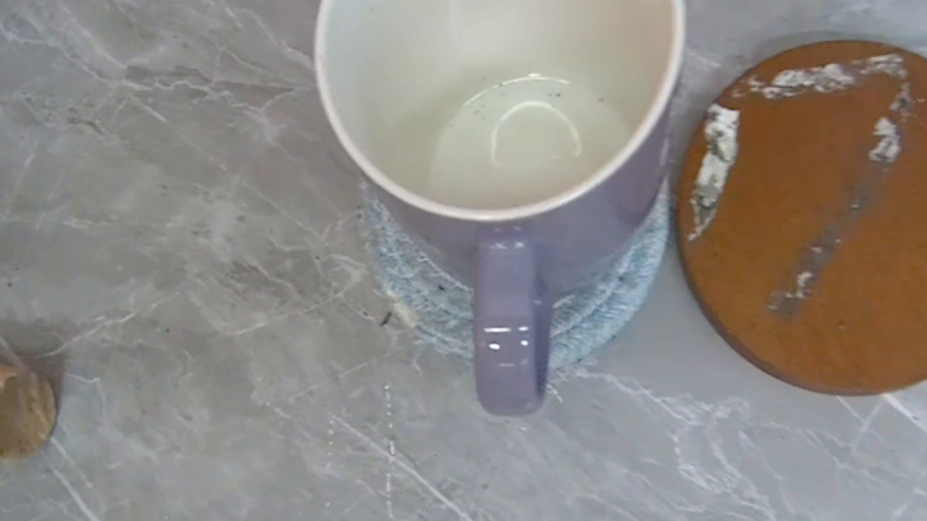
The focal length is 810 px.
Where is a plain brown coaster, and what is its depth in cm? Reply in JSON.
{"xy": [851, 183], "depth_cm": 25.8}
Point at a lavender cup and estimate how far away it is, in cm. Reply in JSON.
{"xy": [497, 13], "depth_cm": 23.9}
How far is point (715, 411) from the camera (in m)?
0.258
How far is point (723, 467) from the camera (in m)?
0.254
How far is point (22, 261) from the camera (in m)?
0.289
